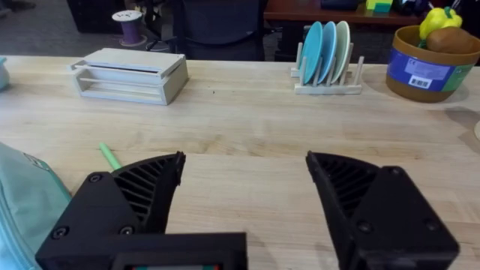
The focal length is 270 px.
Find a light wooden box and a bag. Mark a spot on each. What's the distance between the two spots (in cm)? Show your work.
Light wooden box: at (127, 75), depth ≈ 51.0 cm
Bag: at (35, 197), depth ≈ 27.0 cm
Difference across the image ≈ 17.0 cm
Depth difference = 51.0 − 27.0 = 24.0 cm
Straight-line distance = √(difference across the image² + depth difference²) = √(17.0² + 24.0²) = 29.4 cm
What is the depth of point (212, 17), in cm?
131.6
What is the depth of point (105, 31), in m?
3.493
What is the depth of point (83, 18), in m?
3.408
